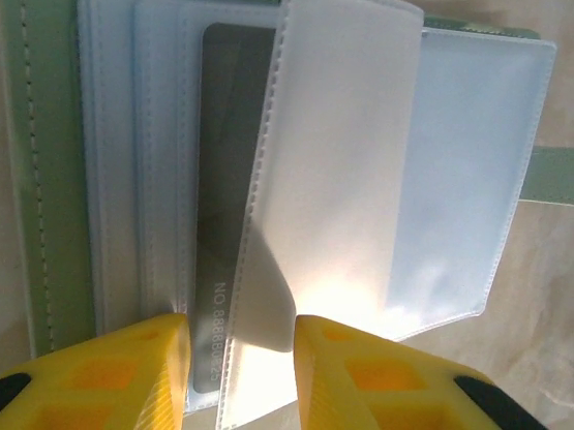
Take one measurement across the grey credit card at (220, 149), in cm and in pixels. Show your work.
Real size ≈ 6.8 cm
Edge pixels: (192, 335), (240, 26)
Size in the image = sqrt((240 - 192)^2 + (335 - 26)^2) = 313 px
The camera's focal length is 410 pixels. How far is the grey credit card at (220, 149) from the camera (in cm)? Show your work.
Distance = focal length * real size / size in the image = 410 * 6.8 / 313 = 8.9 cm
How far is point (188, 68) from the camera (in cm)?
7.5
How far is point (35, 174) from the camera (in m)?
0.08
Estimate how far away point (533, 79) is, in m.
0.12
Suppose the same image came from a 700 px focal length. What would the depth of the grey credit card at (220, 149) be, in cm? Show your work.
Distance = focal length * real size / size in the image = 700 * 6.8 / 313 = 15.2 cm
